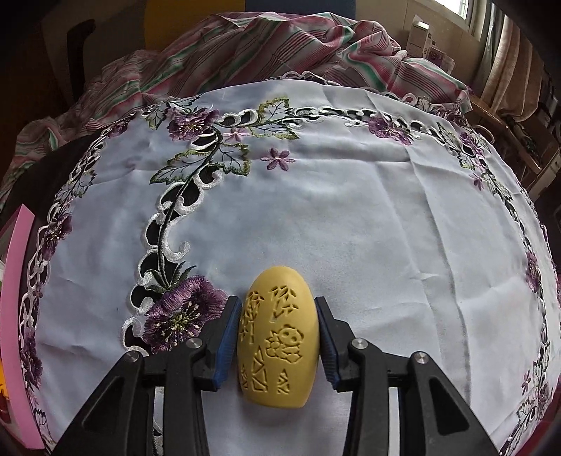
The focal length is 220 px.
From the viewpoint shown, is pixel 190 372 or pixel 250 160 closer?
pixel 190 372

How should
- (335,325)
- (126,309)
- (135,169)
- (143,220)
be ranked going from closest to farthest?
(335,325) < (126,309) < (143,220) < (135,169)

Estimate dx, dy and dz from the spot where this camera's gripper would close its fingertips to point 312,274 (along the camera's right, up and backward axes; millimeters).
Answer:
(21, 18, -2)

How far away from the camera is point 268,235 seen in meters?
0.143

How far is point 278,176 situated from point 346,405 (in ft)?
0.554

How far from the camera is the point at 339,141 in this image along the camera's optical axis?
19.0 centimetres

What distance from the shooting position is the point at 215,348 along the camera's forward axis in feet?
0.253

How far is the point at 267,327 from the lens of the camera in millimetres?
96

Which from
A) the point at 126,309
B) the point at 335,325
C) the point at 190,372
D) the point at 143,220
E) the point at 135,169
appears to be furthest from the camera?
the point at 135,169

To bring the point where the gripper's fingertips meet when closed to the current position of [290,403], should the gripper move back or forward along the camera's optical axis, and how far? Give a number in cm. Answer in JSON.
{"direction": "back", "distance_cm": 4.9}

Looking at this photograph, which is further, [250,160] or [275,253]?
[250,160]

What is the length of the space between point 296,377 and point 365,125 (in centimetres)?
25.2

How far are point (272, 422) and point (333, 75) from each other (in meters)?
0.426

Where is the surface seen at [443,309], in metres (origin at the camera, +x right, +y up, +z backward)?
(0.122, -0.047, -0.116)

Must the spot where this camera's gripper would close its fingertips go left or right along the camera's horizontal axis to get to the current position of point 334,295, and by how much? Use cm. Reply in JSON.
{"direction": "right", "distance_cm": 3.5}

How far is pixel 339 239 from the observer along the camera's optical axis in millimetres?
142

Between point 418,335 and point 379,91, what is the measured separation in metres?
0.350

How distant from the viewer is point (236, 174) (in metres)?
0.168

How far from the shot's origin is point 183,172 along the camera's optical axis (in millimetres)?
171

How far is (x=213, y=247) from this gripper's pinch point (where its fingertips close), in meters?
0.056

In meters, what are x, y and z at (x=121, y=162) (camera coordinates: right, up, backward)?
(-0.171, 0.092, -0.181)

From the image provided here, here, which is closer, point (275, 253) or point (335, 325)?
point (335, 325)

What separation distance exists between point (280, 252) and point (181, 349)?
8.5 centimetres

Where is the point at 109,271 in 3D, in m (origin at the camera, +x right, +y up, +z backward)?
(-0.126, -0.020, -0.126)

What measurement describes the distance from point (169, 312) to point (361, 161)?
198 millimetres

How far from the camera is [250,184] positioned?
0.536 feet

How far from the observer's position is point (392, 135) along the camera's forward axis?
20.2 cm
